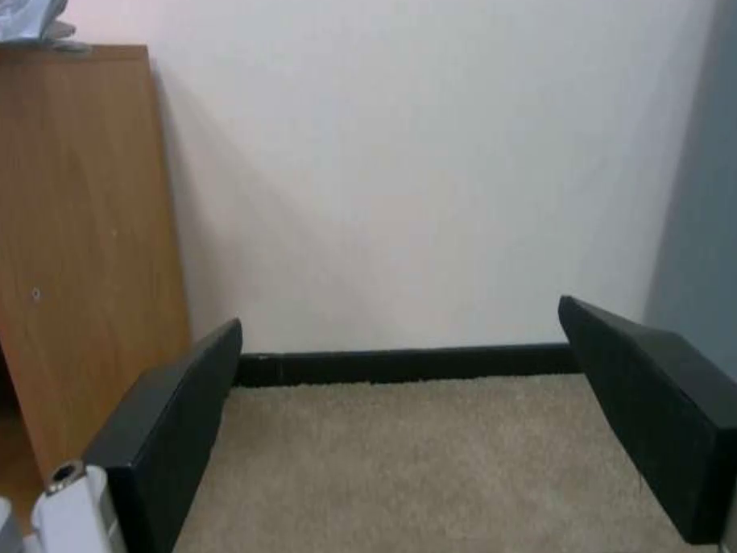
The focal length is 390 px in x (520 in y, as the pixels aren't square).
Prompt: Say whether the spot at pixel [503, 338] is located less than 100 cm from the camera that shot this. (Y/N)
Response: Y

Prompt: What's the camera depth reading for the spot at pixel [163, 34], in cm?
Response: 56.2 cm

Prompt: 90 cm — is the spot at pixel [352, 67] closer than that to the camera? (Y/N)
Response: Y

